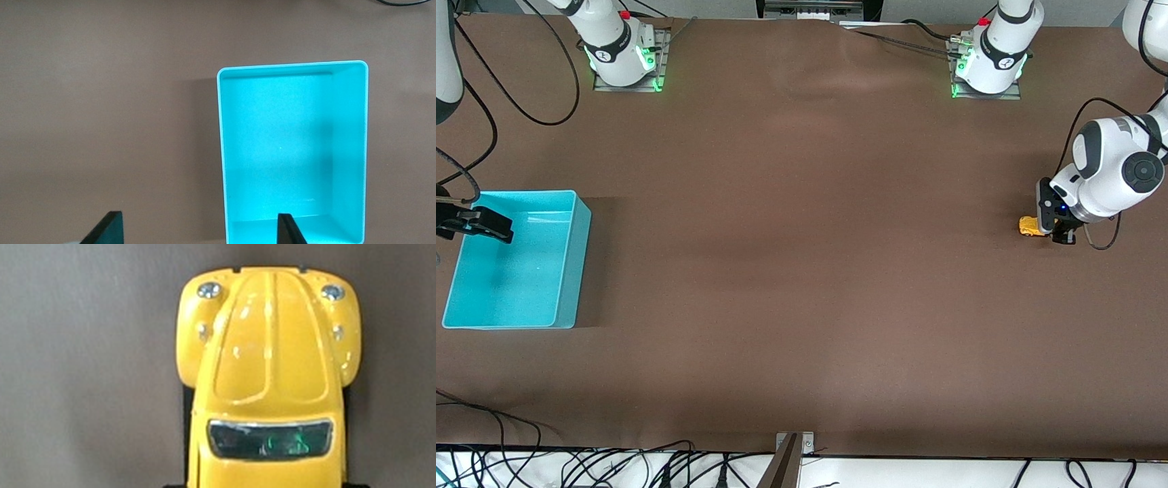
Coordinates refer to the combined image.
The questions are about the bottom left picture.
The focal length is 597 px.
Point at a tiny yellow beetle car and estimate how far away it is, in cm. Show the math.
Pixel: (267, 454)
Opposite edges: (186, 457), (346, 457)
Apparent span = 346 - 186 = 160 px
Physical span ≈ 3.8 cm
Distance from the camera = focal length × physical span / apparent span = 597 × 3.8 / 160 = 14.2 cm
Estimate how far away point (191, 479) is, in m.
0.143
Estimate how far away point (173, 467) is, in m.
0.166
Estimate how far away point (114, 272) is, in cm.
15.6
